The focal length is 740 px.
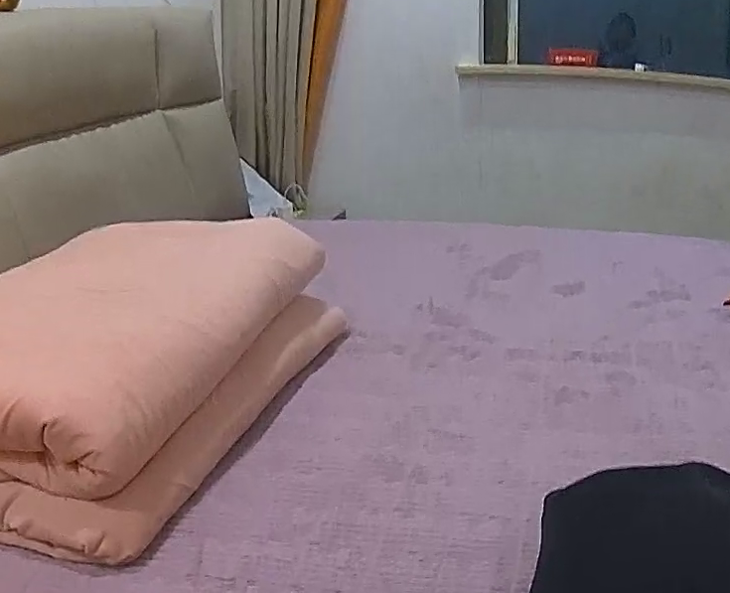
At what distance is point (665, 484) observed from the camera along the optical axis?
0.55m

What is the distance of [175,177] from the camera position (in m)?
1.73

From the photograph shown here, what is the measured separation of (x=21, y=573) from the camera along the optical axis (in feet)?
2.09

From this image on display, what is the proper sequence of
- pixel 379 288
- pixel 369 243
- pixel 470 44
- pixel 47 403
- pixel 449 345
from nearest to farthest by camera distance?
pixel 47 403 < pixel 449 345 < pixel 379 288 < pixel 369 243 < pixel 470 44

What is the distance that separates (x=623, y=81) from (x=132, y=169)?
1.48 m

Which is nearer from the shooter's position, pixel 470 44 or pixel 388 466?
pixel 388 466

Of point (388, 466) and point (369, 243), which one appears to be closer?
point (388, 466)

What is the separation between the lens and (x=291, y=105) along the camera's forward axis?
2.38m

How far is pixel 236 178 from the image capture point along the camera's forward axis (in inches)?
78.44

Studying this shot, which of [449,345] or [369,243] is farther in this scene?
[369,243]

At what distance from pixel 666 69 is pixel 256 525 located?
6.816 feet

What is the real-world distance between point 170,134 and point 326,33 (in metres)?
0.82

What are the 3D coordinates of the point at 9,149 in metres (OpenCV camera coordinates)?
(-0.664, -0.297, 1.259)

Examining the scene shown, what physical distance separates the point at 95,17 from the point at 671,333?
52.68 inches

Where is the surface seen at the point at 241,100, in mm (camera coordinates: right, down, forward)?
(-417, -651, 2383)

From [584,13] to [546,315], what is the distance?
4.862 ft

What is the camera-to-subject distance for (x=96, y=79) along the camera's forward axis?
1486 millimetres

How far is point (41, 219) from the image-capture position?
4.161 ft

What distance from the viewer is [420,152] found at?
2.41 metres

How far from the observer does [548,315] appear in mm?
1178

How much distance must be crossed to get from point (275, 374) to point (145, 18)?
1155mm

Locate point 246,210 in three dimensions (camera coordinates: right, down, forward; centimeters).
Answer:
(-32.9, -24.4, 204.5)

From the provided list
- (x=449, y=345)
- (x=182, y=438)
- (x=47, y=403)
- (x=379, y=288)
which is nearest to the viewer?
(x=47, y=403)
